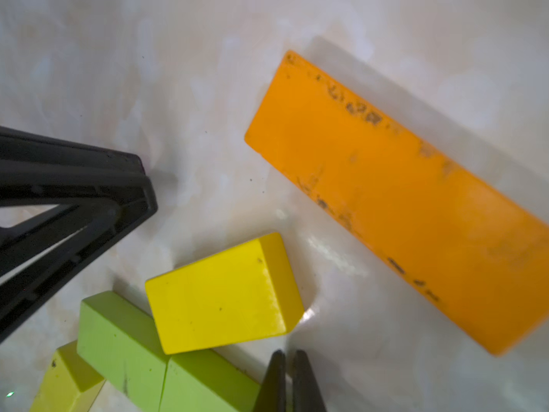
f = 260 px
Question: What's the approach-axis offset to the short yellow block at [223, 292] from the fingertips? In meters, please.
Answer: 0.009 meters

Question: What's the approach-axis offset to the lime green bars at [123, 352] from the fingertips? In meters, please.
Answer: 0.018 meters

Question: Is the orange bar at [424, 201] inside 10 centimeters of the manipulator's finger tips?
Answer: yes

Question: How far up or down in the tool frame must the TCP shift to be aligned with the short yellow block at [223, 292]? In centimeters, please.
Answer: 2.7 centimeters up

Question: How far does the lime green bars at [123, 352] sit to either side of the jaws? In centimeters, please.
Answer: 7.9 centimeters to the left

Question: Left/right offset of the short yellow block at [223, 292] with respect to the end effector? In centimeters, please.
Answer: 2.6 centimeters to the left

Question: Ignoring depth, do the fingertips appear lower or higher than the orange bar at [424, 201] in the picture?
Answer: lower

